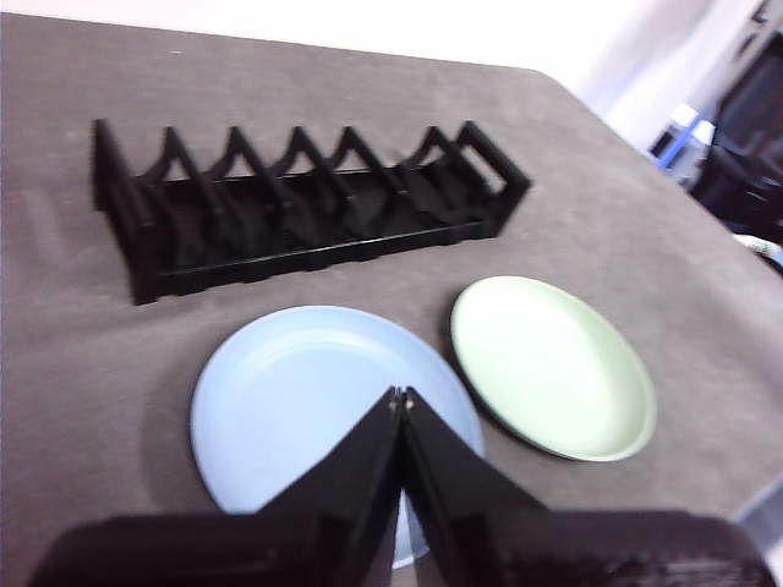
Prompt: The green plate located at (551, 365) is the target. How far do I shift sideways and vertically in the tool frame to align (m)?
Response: 0.14 to the right, 0.17 down

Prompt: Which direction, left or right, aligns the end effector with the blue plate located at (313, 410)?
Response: left

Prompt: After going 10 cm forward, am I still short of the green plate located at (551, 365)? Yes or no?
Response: Yes

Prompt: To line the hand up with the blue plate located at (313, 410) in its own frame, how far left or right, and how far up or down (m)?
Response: 0.06 to the left, 0.15 down

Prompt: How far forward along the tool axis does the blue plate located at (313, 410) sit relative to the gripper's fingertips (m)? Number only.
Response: 0.23

